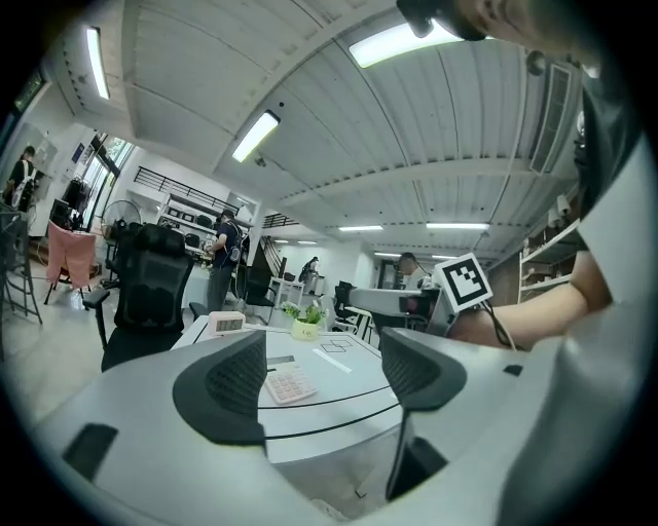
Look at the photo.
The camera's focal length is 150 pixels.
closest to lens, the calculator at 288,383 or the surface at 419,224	calculator at 288,383
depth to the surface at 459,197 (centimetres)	214
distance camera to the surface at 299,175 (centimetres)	276
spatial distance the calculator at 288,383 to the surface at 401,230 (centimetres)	460
